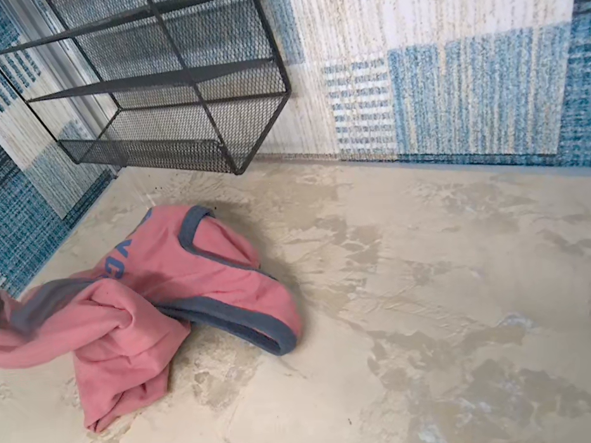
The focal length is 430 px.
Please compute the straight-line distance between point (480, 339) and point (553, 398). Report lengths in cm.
5.2
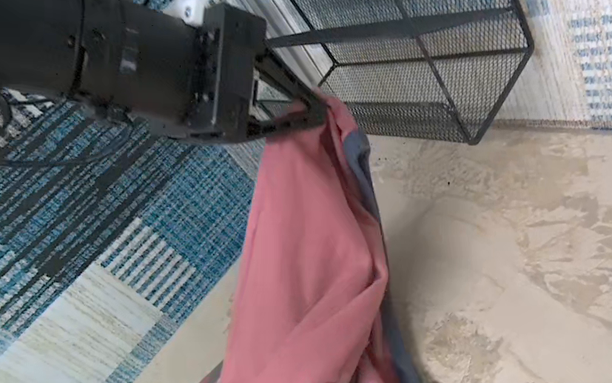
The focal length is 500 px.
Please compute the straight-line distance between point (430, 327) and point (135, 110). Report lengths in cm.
26.5
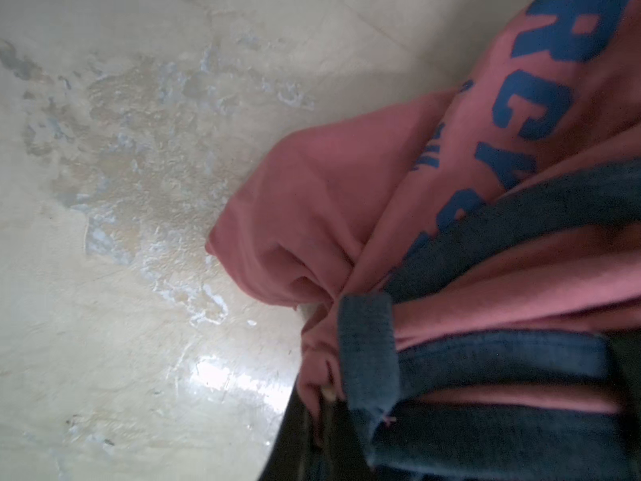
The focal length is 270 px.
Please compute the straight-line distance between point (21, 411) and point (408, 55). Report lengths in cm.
24.9
